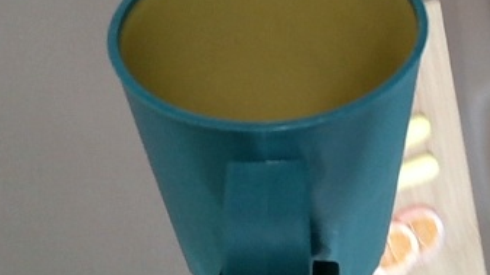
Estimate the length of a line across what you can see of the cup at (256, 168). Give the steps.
Physical span ≈ 6.9 cm
Edges: (164, 203), (408, 113)
Span in the image = √((408 - 164)² + (203 - 113)²) = 260 px
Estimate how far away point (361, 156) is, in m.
0.135
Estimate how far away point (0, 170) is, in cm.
45.9
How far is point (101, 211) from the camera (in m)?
0.490
